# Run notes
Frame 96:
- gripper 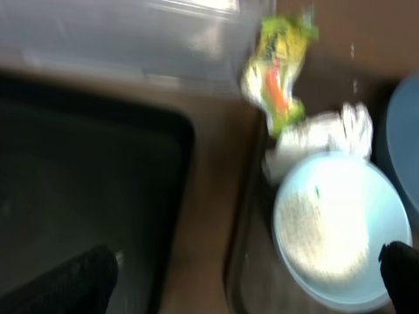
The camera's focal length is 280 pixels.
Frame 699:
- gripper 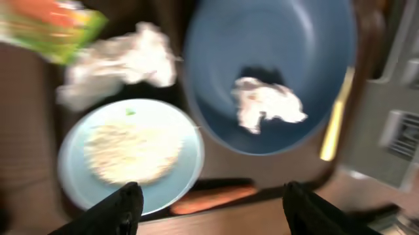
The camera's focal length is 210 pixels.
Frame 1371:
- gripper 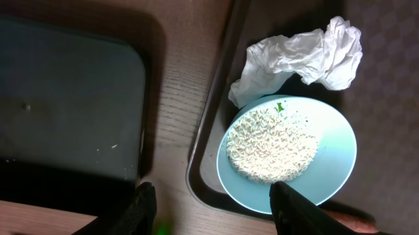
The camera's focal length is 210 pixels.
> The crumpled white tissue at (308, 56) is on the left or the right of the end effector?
right
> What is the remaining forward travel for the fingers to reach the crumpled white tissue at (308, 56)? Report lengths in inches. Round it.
4 inches
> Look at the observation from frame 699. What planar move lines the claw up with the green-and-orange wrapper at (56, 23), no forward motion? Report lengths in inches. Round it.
left by 5 inches, up by 3 inches
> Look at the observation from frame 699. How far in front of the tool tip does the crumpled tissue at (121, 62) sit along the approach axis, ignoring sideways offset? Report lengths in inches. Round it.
4 inches
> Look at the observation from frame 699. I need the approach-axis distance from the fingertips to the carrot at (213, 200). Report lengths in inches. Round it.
5 inches
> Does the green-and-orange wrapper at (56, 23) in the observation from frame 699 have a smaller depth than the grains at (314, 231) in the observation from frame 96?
yes
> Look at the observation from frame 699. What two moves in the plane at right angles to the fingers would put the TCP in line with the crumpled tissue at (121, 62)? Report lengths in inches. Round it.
left by 3 inches, up by 1 inch
